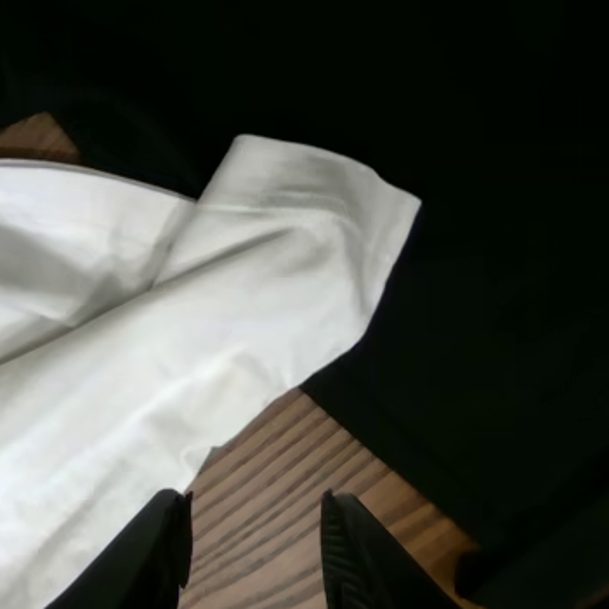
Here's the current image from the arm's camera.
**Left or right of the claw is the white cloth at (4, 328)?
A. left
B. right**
A. left

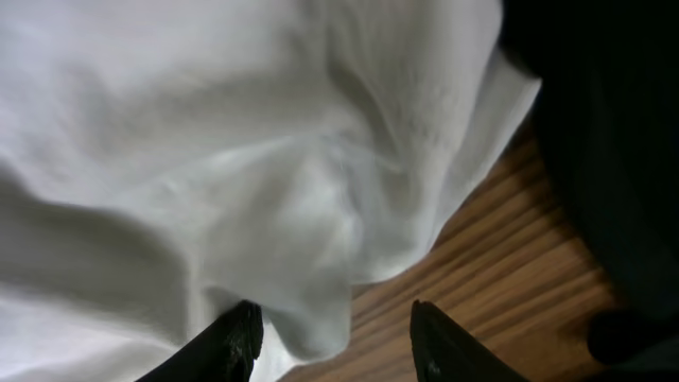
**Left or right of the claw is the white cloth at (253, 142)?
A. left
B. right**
A. left

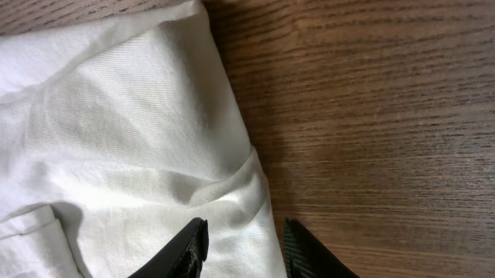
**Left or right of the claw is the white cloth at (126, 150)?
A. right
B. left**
B. left

